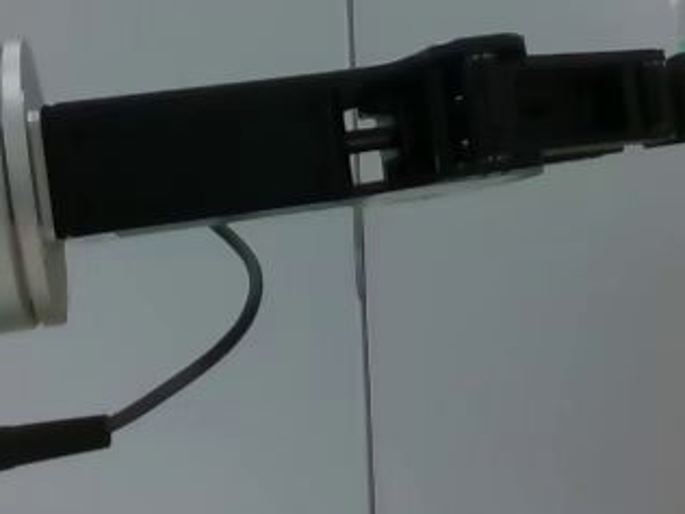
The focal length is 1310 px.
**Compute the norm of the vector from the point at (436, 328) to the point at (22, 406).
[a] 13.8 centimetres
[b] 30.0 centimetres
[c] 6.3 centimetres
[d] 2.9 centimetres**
b

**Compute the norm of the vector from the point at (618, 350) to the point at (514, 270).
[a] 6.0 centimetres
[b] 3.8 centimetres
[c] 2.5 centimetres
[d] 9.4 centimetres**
a

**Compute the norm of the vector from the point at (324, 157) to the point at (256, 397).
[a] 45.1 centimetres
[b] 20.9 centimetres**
a

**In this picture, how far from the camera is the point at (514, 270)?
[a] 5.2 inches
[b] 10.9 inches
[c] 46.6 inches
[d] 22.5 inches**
d

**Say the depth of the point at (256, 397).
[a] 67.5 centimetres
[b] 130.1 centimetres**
a

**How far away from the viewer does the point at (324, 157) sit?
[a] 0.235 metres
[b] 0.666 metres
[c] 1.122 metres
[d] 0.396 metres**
a

